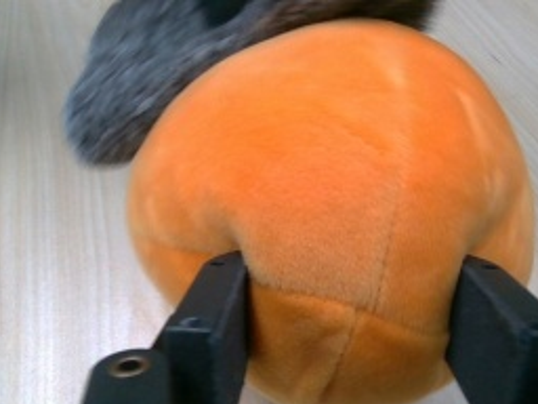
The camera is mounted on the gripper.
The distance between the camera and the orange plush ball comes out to 87 mm.
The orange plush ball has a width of 75 mm.
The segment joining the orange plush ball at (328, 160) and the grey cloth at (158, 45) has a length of 93 mm.
